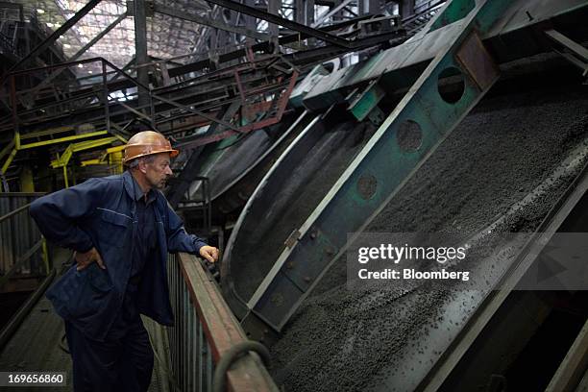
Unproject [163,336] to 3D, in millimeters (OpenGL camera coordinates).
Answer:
(-1019, -1102, -3121)

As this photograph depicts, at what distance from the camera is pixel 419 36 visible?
4176 mm

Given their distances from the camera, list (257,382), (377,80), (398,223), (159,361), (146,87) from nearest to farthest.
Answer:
1. (257,382)
2. (159,361)
3. (398,223)
4. (377,80)
5. (146,87)

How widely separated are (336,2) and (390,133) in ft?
27.1

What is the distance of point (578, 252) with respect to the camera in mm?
2047

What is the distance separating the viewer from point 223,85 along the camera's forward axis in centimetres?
576

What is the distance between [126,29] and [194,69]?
60.7ft

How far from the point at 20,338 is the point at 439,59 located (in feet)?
12.7

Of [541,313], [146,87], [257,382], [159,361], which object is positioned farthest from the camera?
[146,87]

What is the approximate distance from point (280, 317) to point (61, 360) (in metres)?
1.57

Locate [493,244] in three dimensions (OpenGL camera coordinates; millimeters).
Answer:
(1307, -318, -2613)

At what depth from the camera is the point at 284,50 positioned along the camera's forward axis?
496 inches

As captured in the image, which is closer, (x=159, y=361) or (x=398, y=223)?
(x=159, y=361)

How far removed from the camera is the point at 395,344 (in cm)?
254

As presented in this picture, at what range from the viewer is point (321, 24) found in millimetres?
9781

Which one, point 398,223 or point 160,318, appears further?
point 398,223

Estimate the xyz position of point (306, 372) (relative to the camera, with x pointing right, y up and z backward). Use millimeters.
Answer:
(89, -1214, -2746)

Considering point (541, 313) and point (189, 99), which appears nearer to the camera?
point (541, 313)

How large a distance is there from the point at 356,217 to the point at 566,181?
52.5 inches

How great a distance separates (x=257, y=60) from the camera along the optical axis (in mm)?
5770

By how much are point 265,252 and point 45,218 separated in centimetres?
298

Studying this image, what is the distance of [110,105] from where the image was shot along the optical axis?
566cm

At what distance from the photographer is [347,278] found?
337 cm
